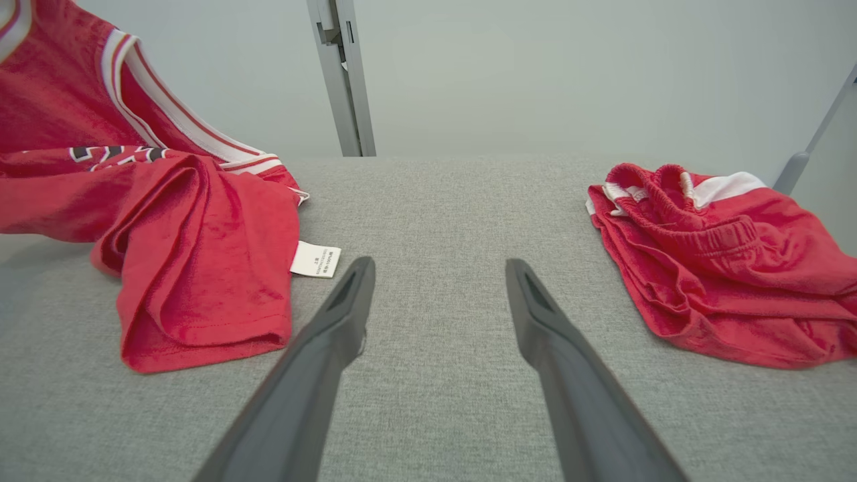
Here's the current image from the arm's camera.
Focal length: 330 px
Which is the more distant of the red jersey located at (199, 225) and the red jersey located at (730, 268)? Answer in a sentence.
The red jersey located at (199, 225) is farther.
